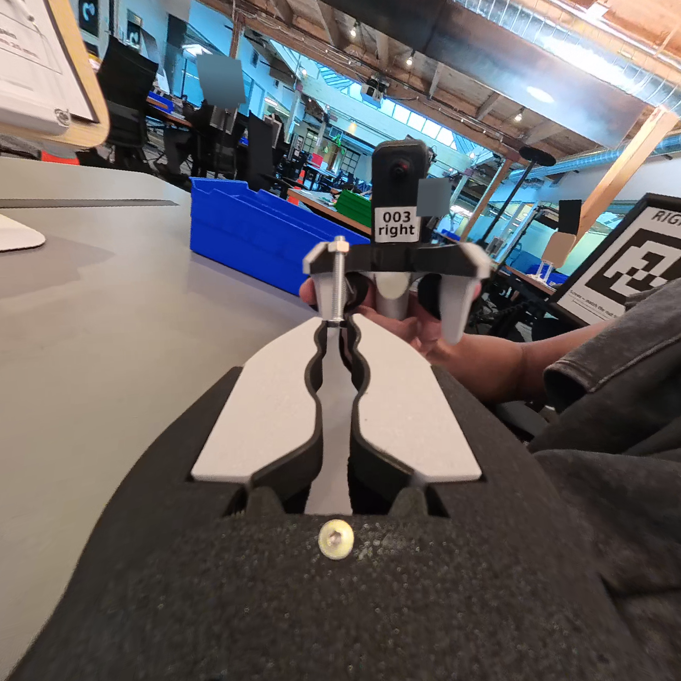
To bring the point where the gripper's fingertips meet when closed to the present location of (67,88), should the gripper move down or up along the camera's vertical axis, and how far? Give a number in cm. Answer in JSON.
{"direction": "up", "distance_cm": 22.6}

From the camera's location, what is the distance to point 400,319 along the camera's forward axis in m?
0.238

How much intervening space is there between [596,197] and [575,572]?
15.193 feet

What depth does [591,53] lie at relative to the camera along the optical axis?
2.633 m

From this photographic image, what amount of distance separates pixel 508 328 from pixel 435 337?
3.145 m

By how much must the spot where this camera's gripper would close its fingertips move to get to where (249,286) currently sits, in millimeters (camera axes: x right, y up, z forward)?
(-136, 72, 288)

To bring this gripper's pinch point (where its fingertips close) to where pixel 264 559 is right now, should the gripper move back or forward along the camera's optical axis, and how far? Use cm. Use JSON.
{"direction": "back", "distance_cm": 9.7}

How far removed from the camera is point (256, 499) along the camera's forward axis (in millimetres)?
58

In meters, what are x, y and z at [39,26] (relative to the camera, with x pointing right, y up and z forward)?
(-0.264, 0.275, 0.250)

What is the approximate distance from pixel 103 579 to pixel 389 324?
7.79 inches

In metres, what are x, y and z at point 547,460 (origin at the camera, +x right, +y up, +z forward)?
(0.198, -0.114, 0.273)

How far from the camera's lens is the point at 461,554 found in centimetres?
4.7

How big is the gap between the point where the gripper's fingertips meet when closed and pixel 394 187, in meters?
0.156

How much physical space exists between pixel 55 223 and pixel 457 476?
51.2 cm

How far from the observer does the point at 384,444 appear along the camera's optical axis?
0.069 metres

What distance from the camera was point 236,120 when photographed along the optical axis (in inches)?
115.95

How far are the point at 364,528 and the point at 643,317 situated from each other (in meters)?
0.390

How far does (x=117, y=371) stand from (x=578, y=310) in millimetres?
915

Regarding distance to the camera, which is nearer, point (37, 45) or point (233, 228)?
point (37, 45)

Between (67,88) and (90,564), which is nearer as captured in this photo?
(90,564)

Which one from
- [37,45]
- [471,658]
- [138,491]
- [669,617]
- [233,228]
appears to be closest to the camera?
[471,658]

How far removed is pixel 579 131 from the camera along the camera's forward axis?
11.332 feet

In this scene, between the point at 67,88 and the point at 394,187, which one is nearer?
the point at 394,187

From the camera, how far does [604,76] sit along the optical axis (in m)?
2.722

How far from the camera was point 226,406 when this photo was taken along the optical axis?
0.079 metres

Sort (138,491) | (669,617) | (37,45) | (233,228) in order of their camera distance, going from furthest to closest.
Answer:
(233,228) → (37,45) → (669,617) → (138,491)

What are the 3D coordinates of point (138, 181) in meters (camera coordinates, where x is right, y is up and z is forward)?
(-0.449, 0.354, 0.637)
